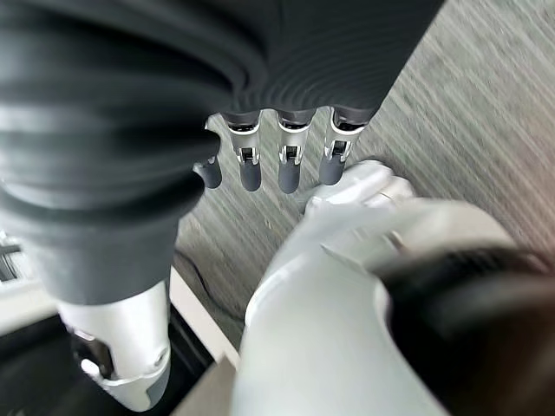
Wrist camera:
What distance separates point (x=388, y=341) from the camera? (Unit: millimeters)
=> 108 mm
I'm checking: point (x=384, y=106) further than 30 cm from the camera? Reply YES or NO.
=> YES
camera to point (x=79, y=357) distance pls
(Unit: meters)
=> 0.077 m
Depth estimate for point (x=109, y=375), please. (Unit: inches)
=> 3.1 in
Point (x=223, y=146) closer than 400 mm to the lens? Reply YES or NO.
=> NO
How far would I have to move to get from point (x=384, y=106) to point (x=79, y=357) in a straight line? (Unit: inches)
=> 25.4 in
